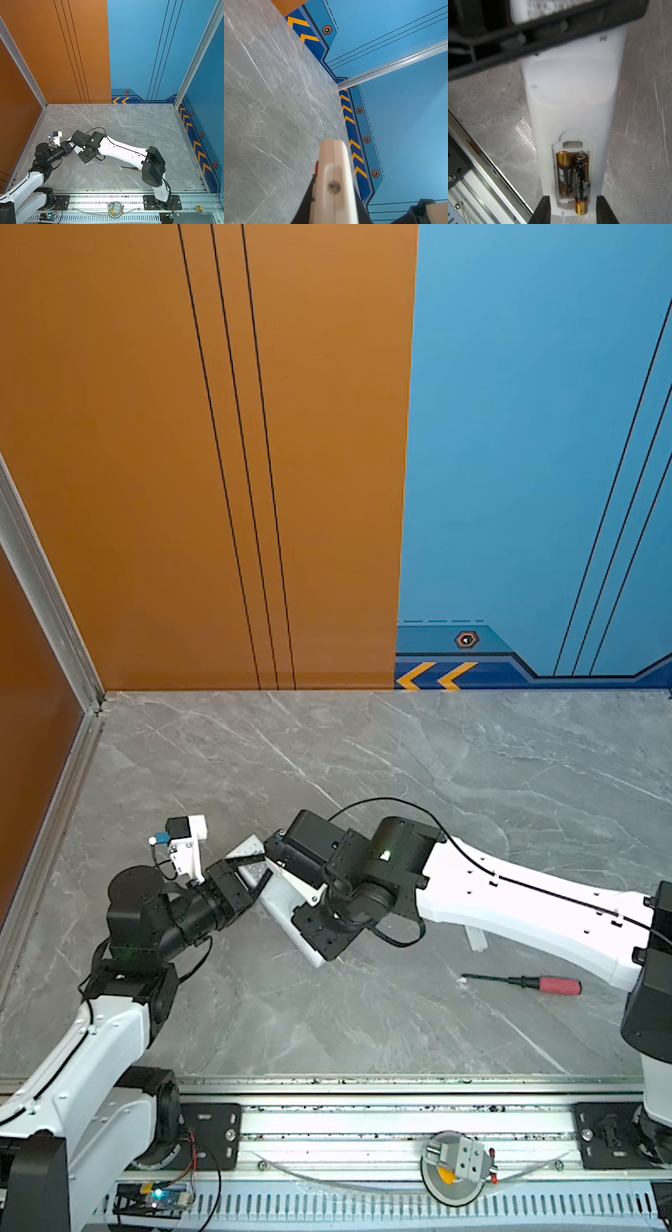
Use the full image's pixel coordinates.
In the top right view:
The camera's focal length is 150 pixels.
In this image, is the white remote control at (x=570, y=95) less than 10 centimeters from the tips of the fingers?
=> yes
